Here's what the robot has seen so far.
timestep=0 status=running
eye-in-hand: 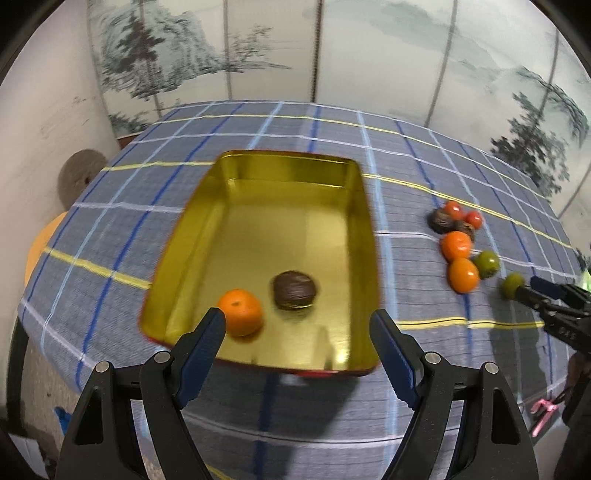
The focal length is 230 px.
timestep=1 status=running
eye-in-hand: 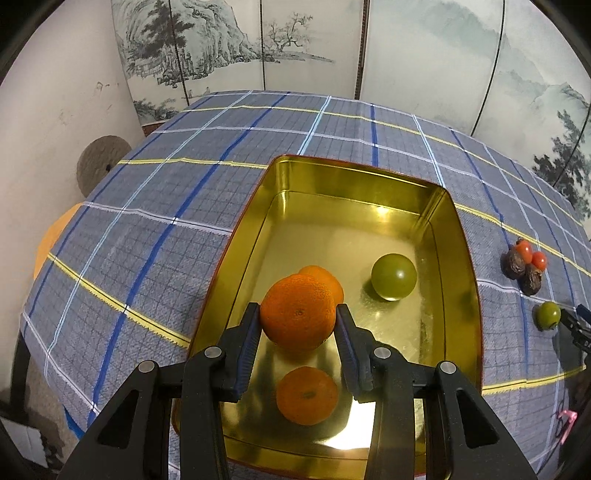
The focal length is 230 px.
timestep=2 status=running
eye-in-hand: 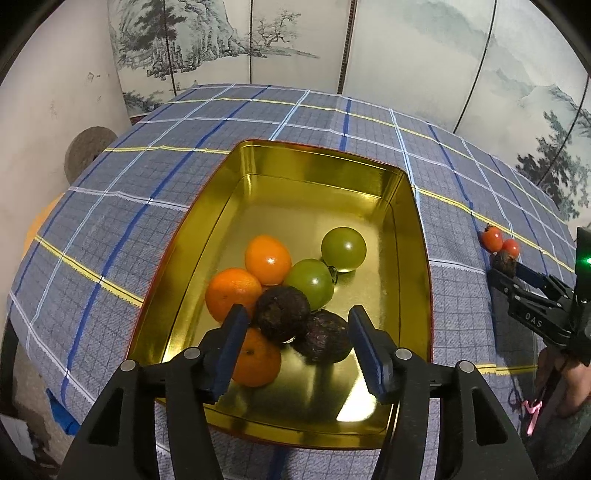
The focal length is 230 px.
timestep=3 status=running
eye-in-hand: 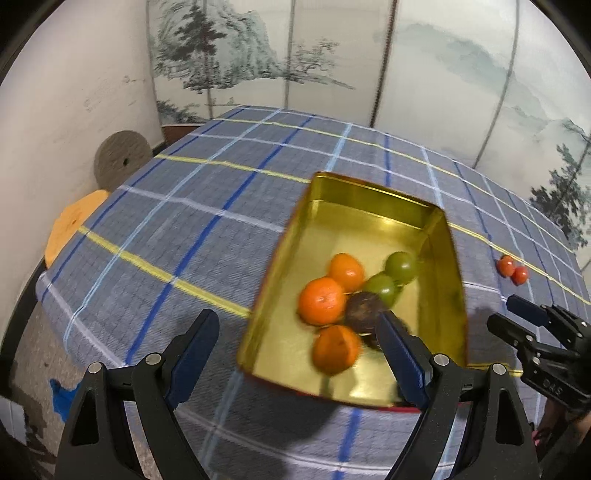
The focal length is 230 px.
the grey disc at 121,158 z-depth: 104.5 cm.
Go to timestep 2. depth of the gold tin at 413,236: 16.9 cm.
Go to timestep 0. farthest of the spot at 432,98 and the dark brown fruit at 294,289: The spot at 432,98.
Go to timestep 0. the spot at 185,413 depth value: 13.3 cm.
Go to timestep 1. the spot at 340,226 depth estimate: 21.3 cm.
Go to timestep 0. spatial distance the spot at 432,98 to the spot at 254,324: 100.8 cm.
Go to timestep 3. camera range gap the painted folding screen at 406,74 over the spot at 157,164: 21.5 cm.
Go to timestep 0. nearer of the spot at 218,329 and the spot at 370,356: The spot at 218,329.
